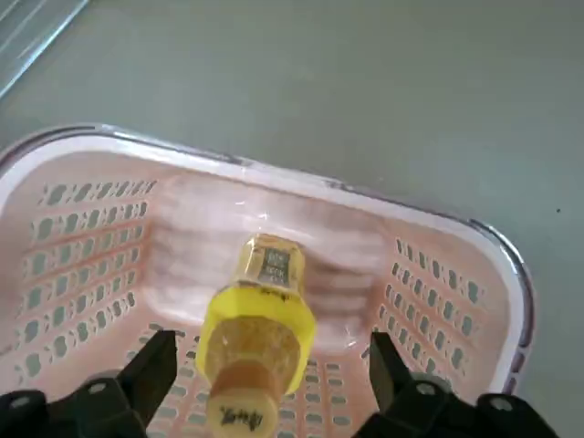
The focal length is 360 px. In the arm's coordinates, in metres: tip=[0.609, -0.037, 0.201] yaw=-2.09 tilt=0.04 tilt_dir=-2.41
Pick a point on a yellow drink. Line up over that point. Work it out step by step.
Yellow drink: pixel (255, 333)
Spot straight below the gripper: (275, 318)
Error right in the picture: about -0.009 m
Error up in the picture: about -0.004 m
Picture right, in the arm's axes = (cos(yaw), sin(yaw)) = (cos(-2.09), sin(-2.09)) = (-0.496, -0.868)
Picture up, in the arm's axes = (-sin(yaw), cos(yaw)) = (0.868, -0.496)
Move = error right * picture right + error up * picture up = -0.009 * (-0.496, -0.868) + (-0.004) * (0.868, -0.496) = (0.001, 0.010) m
New position = tip + move = (0.609, -0.037) + (0.001, 0.010) = (0.610, -0.027) m
Length of the move = sqrt(0.001^2 + 0.010^2) = 0.010 m
Lined up to begin with (within 0.02 m)? 0.010 < 0.02, so yes
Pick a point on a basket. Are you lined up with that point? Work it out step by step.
Basket: pixel (456, 265)
Spot straight below the gripper: (275, 318)
Error right in the picture: about 0.112 m
Error up in the picture: about 0.015 m
Picture right, in the arm's axes = (cos(yaw), sin(yaw)) = (cos(-2.09), sin(-2.09)) = (-0.496, -0.868)
Picture up, in the arm's axes = (-sin(yaw), cos(yaw)) = (0.868, -0.496)
Move = error right * picture right + error up * picture up = 0.112 * (-0.496, -0.868) + 0.015 * (0.868, -0.496) = (-0.043, -0.105) m
New position = tip + move = (0.609, -0.037) + (-0.043, -0.105) = (0.566, -0.142) m
Length of the move = sqrt((-0.043)^2 + (-0.105)^2) = 0.113 m
Lined up (within 0.02 m)? 0.113 >= 0.02, so no
